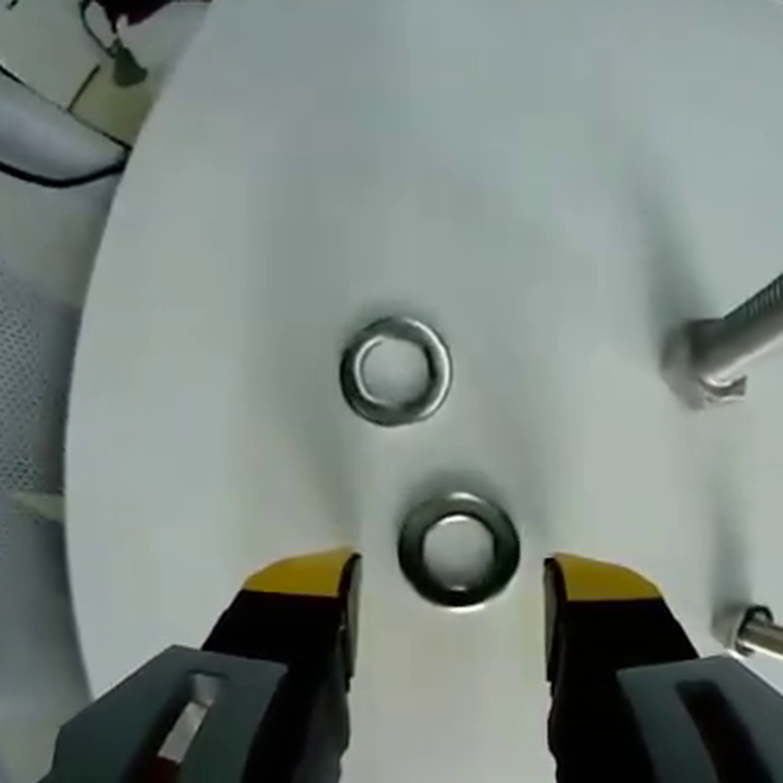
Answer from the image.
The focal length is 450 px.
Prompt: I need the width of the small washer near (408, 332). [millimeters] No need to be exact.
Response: around 35 millimeters

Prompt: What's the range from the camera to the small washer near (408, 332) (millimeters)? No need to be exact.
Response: around 144 millimeters

